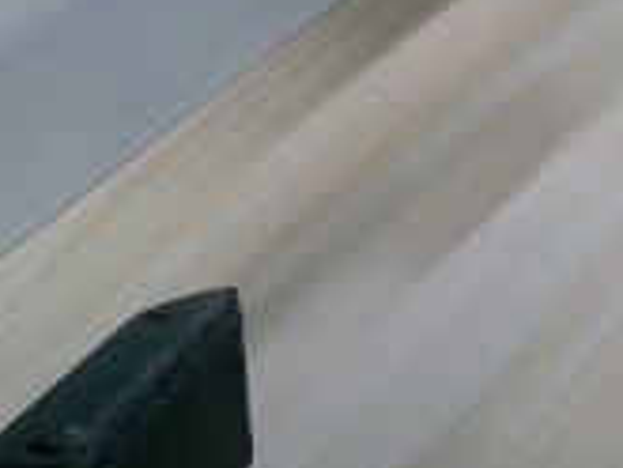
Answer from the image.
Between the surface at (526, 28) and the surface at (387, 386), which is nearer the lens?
The closer one is the surface at (387, 386).

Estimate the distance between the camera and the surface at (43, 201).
The camera is 168 mm from the surface at (43, 201).

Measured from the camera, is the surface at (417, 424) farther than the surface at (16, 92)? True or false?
false

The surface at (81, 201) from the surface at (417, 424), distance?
About 77 mm, straight-line.

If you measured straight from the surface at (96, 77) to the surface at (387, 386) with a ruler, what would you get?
I'd say 92 mm.

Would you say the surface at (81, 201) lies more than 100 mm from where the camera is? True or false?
true

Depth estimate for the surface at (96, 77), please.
I'd say 183 mm.

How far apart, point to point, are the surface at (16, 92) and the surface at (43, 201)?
I'd say 29 mm.

